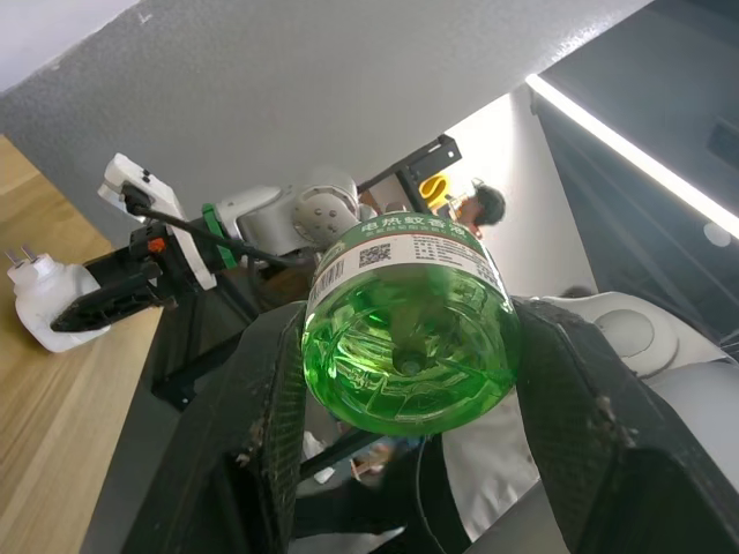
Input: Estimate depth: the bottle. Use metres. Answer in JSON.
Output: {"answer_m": 0.089}
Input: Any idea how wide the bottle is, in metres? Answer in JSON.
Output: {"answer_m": 0.040}
